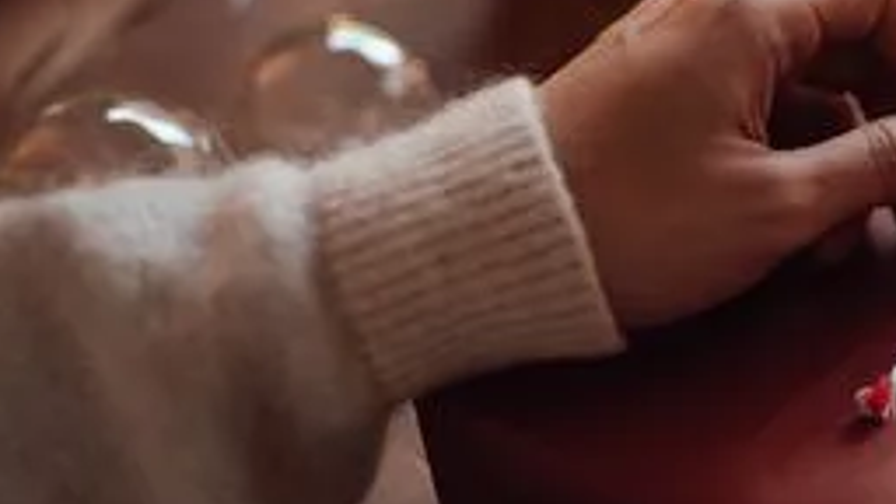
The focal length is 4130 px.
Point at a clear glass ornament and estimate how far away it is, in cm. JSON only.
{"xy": [110, 145], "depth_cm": 93.8}
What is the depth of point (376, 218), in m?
0.836
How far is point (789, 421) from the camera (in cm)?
83.2
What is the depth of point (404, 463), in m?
0.884
